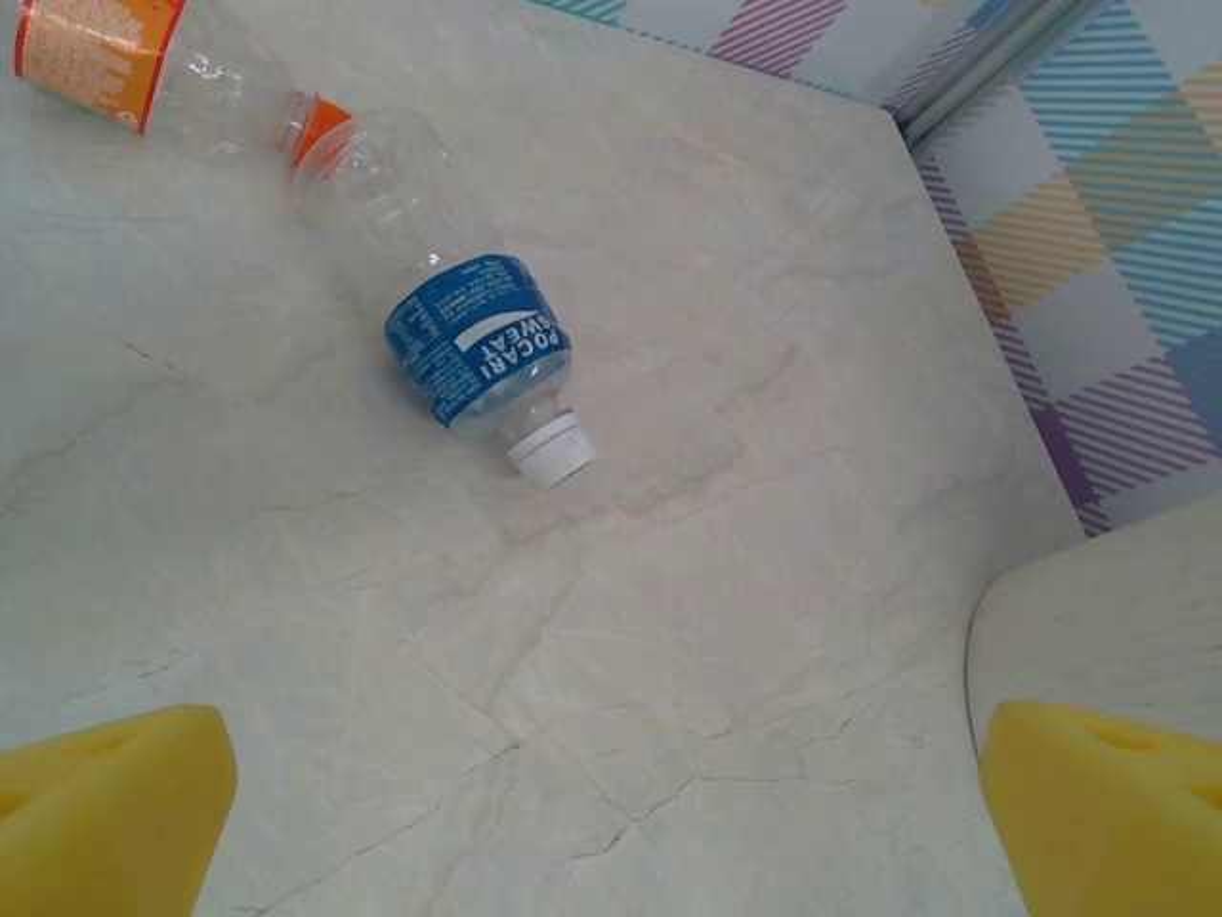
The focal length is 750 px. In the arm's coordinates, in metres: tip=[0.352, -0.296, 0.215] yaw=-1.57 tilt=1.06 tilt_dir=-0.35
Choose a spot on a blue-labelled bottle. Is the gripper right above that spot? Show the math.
Blue-labelled bottle: at (468, 344)
Spot straight below the gripper: (295, 824)
Gap right in the picture: about 0.023 m
Gap up in the picture: about 0.159 m
Picture right, in the arm's axes = (cos(yaw), sin(yaw)) = (cos(-1.57), sin(-1.57)) = (0.001, -1.000)
Picture up, in the arm's axes = (-sin(yaw), cos(yaw)) = (1.000, 0.001)
Move = gap right * picture right + gap up * picture up = 0.023 * (0.001, -1.000) + 0.159 * (1.000, 0.001) = (0.159, -0.023) m
Goal = tip + move = (0.352, -0.296) + (0.159, -0.023) = (0.511, -0.319) m
Length of the move = sqrt(0.159^2 + (-0.023)^2) = 0.161 m
Lined up (within 0.02 m)? 0.161 >= 0.02, so no
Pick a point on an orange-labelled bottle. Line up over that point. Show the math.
Orange-labelled bottle: at (134, 67)
Spot straight below the gripper: (295, 824)
Gap right in the picture: about -0.109 m
Gap up in the picture: about 0.240 m
Picture right, in the arm's axes = (cos(yaw), sin(yaw)) = (cos(-1.57), sin(-1.57)) = (0.001, -1.000)
Picture up, in the arm's axes = (-sin(yaw), cos(yaw)) = (1.000, 0.001)
Move = gap right * picture right + gap up * picture up = -0.109 * (0.001, -1.000) + 0.240 * (1.000, 0.001) = (0.240, 0.109) m
Goal = tip + move = (0.352, -0.296) + (0.240, 0.109) = (0.592, -0.187) m
Length of the move = sqrt(0.240^2 + 0.109^2) = 0.264 m
Lined up already (within 0.02 m)? 0.264 >= 0.02, so no
